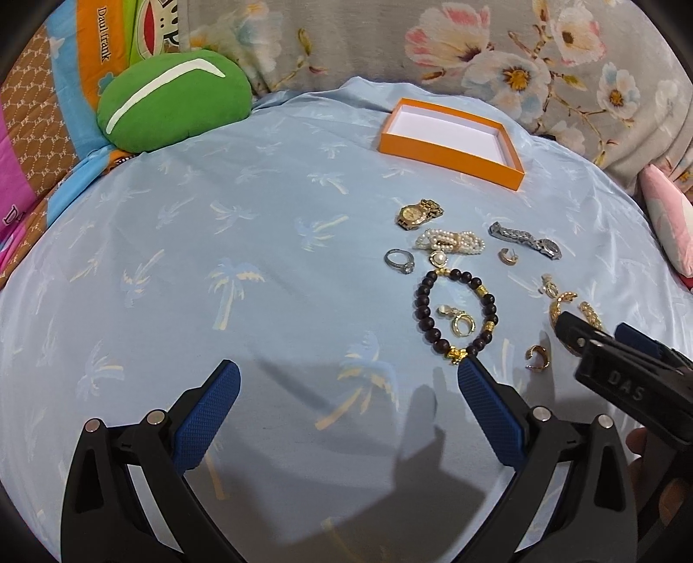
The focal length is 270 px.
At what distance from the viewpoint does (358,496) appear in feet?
0.291

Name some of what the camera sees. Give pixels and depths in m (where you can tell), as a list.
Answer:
- green cushion (173, 100): 0.339 m
- bead bracelet (455, 310)

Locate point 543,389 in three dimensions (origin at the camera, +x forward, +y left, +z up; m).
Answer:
(0.121, -0.121, -0.066)

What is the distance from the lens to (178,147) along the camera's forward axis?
0.349 meters

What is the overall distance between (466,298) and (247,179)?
0.243 meters

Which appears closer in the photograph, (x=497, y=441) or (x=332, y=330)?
(x=497, y=441)

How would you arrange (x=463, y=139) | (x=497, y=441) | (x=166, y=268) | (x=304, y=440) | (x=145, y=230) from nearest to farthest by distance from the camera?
(x=497, y=441) → (x=304, y=440) → (x=166, y=268) → (x=145, y=230) → (x=463, y=139)

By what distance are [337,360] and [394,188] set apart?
19.5 centimetres

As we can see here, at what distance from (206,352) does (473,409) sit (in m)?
0.136

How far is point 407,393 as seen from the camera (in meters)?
0.123

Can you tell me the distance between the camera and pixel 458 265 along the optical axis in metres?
0.188

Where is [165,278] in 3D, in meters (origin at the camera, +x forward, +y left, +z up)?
(0.162, 0.132, 0.002)

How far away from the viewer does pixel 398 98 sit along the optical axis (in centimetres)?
44.2

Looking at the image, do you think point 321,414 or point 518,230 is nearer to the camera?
point 321,414

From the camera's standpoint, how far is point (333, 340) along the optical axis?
142 mm

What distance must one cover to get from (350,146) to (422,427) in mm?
344

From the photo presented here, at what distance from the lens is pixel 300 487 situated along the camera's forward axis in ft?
0.296

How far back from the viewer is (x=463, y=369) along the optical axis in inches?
4.13
